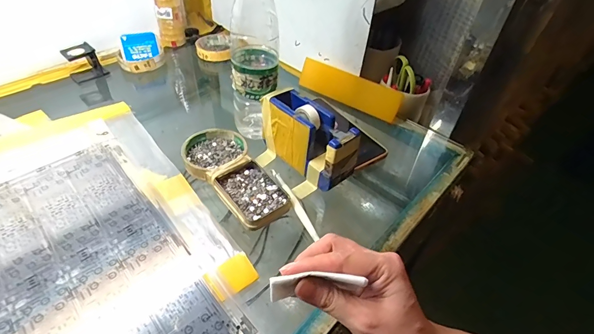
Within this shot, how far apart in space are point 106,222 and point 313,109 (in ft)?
0.867

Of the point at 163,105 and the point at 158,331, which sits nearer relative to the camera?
the point at 158,331

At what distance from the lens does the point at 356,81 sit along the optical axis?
571mm

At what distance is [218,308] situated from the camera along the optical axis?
0.302 metres

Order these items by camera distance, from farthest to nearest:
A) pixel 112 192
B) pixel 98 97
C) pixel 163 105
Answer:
pixel 163 105, pixel 98 97, pixel 112 192

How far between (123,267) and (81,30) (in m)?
0.534

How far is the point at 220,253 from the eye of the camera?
339mm

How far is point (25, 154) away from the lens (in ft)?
1.410

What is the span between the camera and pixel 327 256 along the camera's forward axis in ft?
0.802

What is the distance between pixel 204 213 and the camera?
378mm

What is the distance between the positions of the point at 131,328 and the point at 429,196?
1.179ft

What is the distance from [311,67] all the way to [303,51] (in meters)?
0.051

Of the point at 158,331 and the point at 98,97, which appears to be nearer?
the point at 158,331

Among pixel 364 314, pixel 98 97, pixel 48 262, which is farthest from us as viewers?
pixel 98 97

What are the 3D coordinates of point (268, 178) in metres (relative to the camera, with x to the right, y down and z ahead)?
(-0.035, 0.015, 0.421)

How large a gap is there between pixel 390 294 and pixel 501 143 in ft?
3.241

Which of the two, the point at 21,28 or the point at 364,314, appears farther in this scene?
the point at 21,28

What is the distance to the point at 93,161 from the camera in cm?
42.6

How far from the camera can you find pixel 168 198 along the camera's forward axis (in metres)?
0.392

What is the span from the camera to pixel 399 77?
587 mm

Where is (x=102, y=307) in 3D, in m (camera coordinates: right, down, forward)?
(-0.168, 0.122, 0.292)

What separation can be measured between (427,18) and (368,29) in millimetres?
131

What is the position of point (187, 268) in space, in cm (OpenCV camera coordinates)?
(-10.5, 9.8, 32.5)
